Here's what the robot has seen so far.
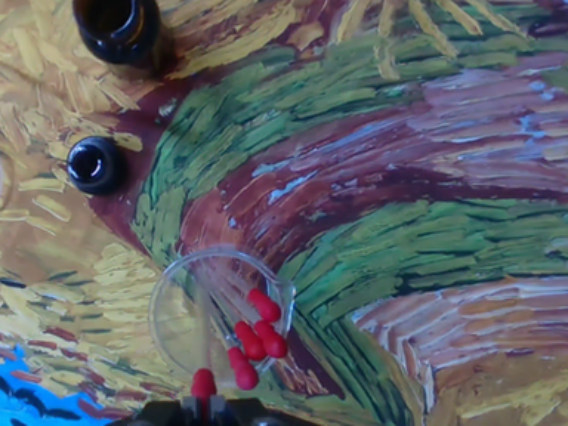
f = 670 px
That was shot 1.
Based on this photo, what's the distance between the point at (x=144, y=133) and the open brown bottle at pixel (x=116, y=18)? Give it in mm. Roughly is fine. 108 mm
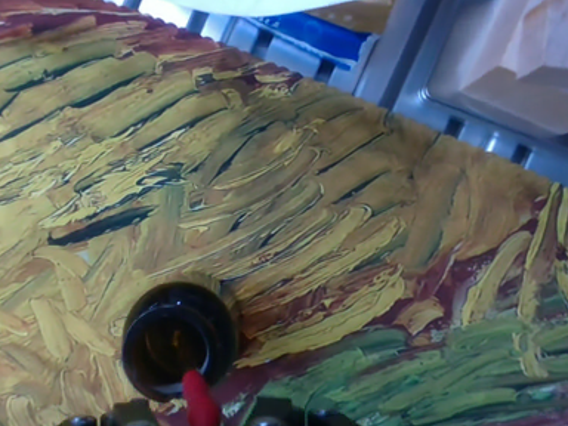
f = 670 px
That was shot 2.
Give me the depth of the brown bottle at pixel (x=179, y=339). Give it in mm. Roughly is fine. 285 mm
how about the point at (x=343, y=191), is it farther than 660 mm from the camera no
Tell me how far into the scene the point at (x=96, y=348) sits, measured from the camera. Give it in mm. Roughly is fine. 378 mm
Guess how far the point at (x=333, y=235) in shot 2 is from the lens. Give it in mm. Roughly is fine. 385 mm
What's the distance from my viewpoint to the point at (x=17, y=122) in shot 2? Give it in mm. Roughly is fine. 380 mm
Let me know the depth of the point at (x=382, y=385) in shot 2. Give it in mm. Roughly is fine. 383 mm
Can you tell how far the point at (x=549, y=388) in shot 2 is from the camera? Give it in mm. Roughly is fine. 386 mm
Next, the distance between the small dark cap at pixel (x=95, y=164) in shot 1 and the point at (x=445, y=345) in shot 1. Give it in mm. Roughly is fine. 294 mm
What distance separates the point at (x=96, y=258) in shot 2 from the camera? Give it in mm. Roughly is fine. 380 mm
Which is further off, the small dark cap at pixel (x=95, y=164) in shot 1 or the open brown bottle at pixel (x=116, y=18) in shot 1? the small dark cap
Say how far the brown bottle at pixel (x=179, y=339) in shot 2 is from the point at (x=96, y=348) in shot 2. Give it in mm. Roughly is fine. 115 mm
